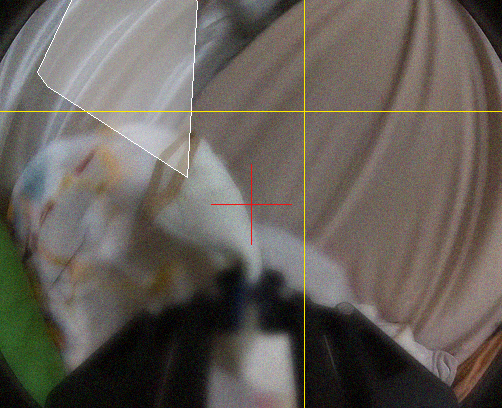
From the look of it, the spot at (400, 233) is 30.2 centimetres from the camera.
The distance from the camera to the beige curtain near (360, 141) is 28.8 centimetres.
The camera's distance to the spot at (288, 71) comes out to 26.9 centimetres.
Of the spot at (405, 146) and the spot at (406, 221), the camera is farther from the spot at (406, 221).
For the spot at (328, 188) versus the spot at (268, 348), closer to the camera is the spot at (268, 348).
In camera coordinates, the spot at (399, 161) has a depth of 25.9 centimetres.
